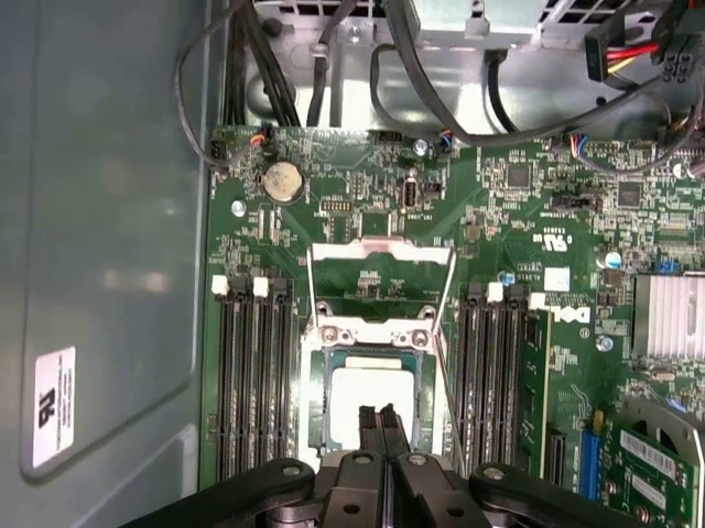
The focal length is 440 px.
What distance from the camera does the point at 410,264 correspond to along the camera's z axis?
230 millimetres

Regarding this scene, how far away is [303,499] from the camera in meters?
0.10

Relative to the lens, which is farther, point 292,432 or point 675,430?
point 292,432

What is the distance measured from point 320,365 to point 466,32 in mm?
166

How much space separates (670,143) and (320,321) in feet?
0.67

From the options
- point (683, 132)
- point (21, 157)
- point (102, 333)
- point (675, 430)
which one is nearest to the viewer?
point (21, 157)

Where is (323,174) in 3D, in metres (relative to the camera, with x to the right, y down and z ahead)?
(-0.014, -0.052, 0.233)

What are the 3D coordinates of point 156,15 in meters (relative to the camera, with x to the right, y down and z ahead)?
(-0.078, -0.104, 0.175)

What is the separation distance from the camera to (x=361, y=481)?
0.332 feet

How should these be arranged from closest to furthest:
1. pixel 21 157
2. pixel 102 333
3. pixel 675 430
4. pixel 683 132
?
1. pixel 21 157
2. pixel 102 333
3. pixel 675 430
4. pixel 683 132

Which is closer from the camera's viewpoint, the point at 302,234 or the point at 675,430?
the point at 675,430

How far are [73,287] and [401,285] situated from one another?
0.495ft

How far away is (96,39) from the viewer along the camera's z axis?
13.7 cm

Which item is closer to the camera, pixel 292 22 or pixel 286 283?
pixel 286 283

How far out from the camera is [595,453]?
0.730 feet

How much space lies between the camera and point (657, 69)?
0.783 ft

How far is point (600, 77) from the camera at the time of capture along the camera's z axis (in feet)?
0.65

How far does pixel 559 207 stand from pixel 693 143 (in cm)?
7.8

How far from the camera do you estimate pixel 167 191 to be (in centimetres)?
19.2

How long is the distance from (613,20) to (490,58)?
0.210 ft

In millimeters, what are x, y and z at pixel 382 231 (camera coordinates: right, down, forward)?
(17, -21, 229)

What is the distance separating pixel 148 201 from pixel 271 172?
0.231ft

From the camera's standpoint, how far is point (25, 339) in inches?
4.42
